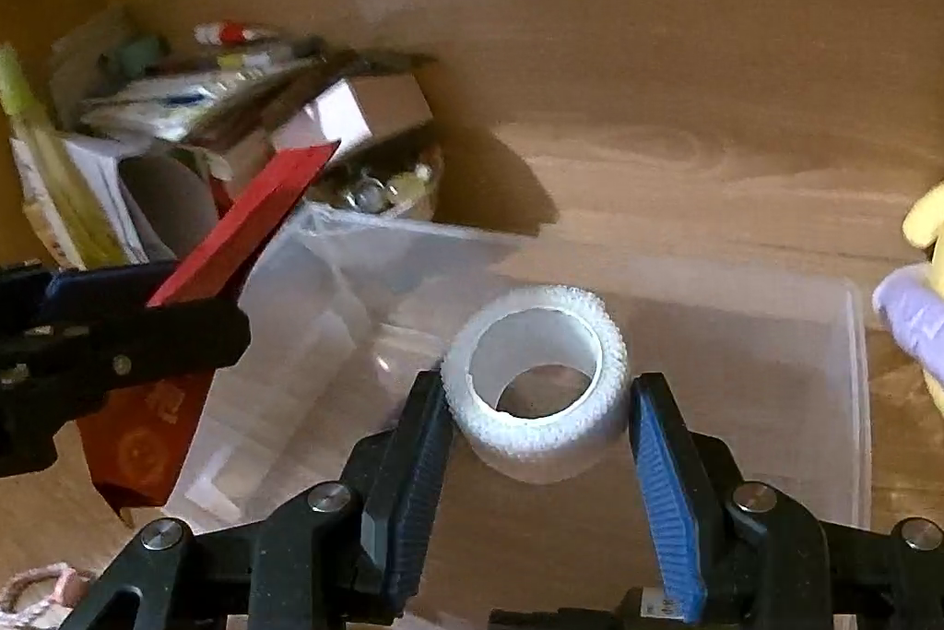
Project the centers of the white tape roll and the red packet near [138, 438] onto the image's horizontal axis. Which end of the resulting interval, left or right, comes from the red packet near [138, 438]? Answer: Left
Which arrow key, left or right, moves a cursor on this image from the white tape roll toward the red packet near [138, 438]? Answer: Left
